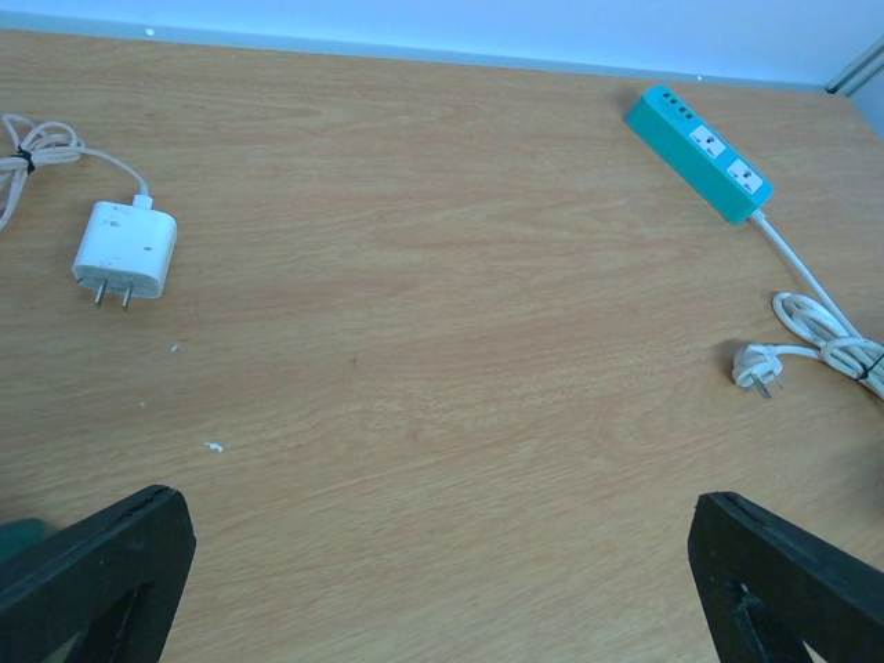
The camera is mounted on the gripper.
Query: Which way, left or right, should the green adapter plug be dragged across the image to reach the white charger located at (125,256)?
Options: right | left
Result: left
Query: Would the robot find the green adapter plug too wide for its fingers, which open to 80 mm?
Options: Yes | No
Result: No
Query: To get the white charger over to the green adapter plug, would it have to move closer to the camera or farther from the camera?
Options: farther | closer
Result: farther
